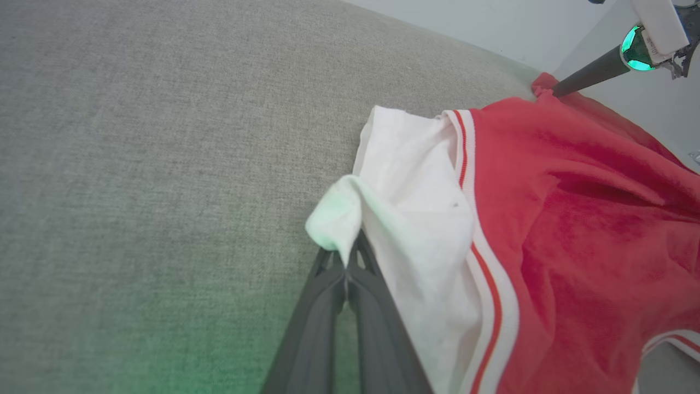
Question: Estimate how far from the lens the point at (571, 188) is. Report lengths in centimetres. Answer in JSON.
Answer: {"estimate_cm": 16.9}

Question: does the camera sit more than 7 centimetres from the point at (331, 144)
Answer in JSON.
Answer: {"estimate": true}

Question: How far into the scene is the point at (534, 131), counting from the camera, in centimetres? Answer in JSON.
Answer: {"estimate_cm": 16.5}

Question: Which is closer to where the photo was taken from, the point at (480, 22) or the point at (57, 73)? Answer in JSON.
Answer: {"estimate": "point at (57, 73)"}

